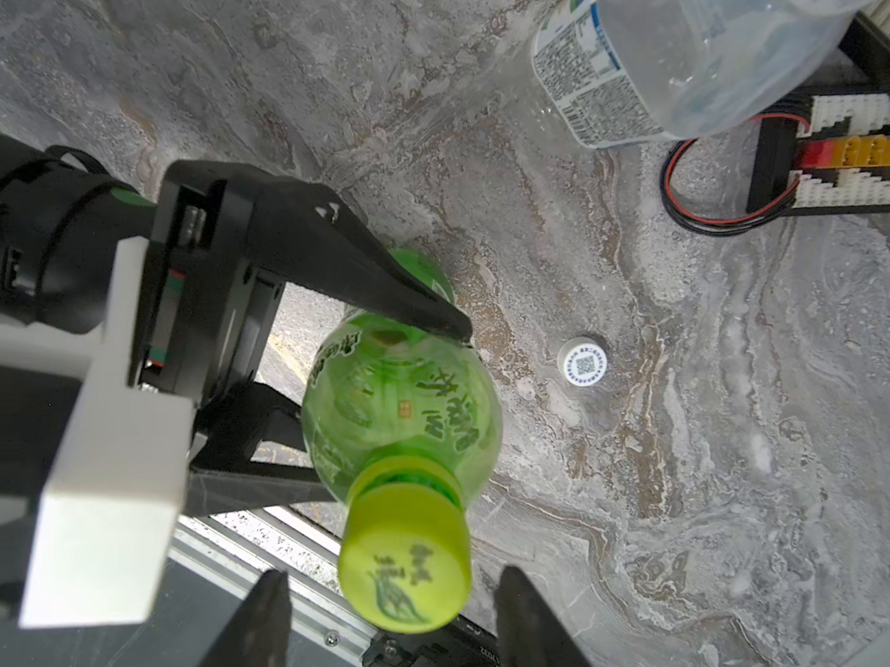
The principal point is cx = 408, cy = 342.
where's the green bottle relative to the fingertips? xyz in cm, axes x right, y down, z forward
(0.0, -3.2, 3.2)
